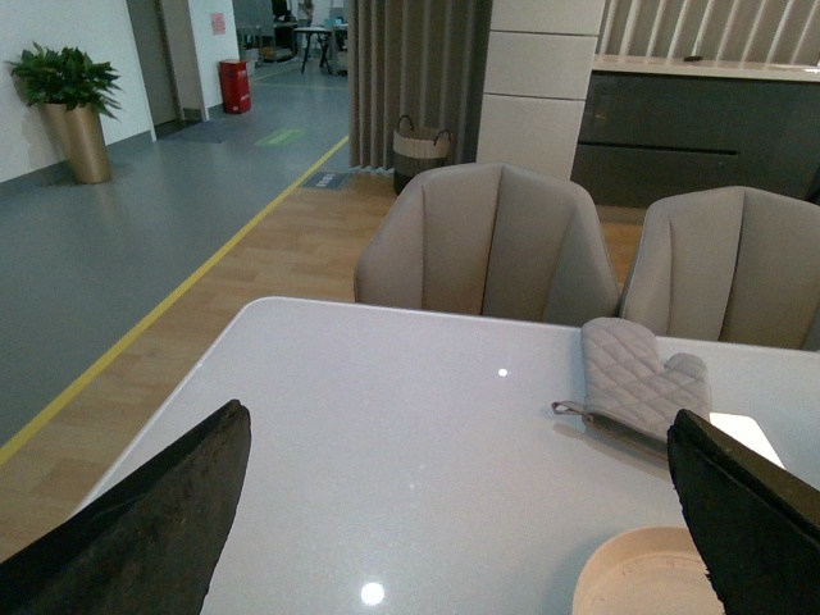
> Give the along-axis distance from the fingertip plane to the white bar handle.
not in frame
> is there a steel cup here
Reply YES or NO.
NO
